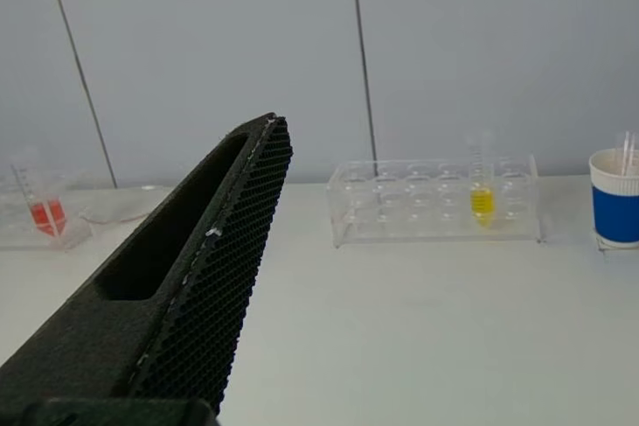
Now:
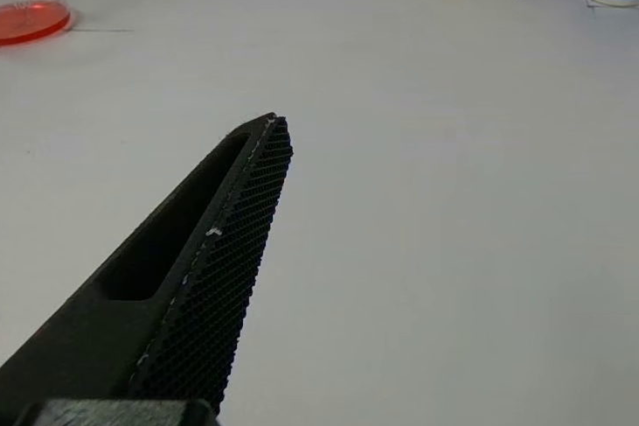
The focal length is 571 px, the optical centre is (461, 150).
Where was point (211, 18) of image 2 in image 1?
[300, 280]
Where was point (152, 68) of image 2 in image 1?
[259, 332]
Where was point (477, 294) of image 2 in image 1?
out of view
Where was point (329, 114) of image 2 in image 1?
[397, 370]
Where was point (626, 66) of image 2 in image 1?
[633, 310]
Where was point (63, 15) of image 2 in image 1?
hidden
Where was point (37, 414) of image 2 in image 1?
on the gripper
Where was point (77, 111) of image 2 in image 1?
hidden
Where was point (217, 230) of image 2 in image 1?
on the gripper
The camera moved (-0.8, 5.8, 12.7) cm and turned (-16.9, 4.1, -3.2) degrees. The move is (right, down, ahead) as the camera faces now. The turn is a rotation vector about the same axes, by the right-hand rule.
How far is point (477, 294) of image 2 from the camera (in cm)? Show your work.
Same point in image 1: out of view, so can't triangulate
Estimated depth ≈ 25.8 cm
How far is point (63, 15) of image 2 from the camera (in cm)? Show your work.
Same point in image 1: hidden, so can't triangulate
Estimated depth ≈ 44.6 cm
